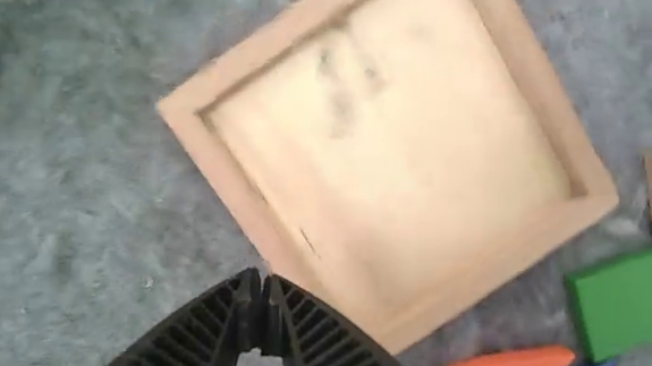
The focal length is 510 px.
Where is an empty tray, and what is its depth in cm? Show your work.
Position in the image: (312, 26)
Endpoints: (255, 245), (538, 45)
Size in pixels = √((538 − 255)² + (245 − 45)²) = 347 px
Physical size ≈ 12.6 cm
Distance from the camera = focal length × physical size ÷ size in pixels = 510 × 12.6 ÷ 347 = 18.5 cm
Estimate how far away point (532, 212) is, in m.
0.20
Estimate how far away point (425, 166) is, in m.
0.20
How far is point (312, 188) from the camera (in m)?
0.19
